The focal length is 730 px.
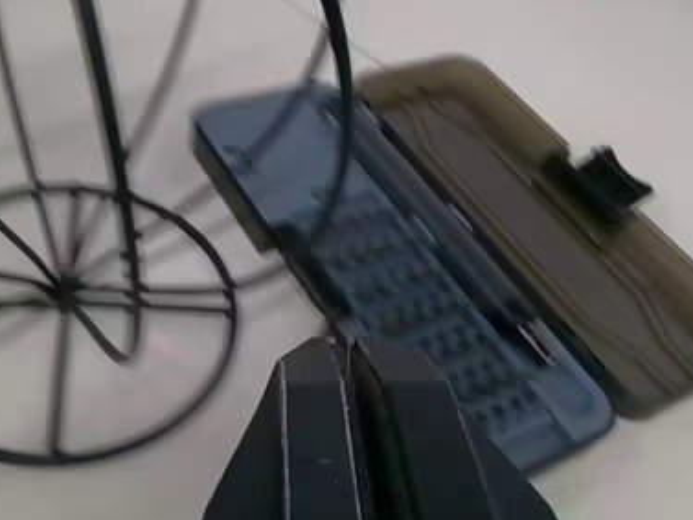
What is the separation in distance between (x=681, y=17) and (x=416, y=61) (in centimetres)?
22.9

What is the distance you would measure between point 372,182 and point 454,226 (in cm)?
4.0

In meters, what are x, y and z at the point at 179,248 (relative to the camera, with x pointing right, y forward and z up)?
(-0.069, 0.294, 0.005)

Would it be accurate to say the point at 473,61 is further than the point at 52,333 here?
Yes

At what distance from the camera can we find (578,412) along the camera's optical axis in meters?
0.269

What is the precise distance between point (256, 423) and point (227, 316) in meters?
0.204

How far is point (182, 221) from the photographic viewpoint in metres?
0.302

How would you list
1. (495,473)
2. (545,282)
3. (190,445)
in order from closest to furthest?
1. (495,473)
2. (190,445)
3. (545,282)

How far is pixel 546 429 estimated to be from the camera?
260 millimetres

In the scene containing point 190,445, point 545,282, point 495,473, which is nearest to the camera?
point 495,473

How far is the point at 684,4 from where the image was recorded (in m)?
0.563

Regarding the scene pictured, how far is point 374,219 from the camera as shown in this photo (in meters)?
0.309

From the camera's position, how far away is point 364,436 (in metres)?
0.076

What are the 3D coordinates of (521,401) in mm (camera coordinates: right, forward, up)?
(61, 264, -50)

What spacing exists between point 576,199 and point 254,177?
0.504 ft

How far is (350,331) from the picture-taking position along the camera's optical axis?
26.7cm

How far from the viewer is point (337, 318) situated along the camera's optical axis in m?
0.271

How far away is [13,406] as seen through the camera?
0.228 m

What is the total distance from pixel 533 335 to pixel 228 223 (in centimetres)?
13.1

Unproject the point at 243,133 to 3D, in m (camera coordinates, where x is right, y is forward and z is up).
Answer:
(-0.047, 0.329, 0.057)

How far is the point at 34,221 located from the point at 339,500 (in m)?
0.257

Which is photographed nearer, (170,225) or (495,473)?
(495,473)

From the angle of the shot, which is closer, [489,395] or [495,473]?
[495,473]
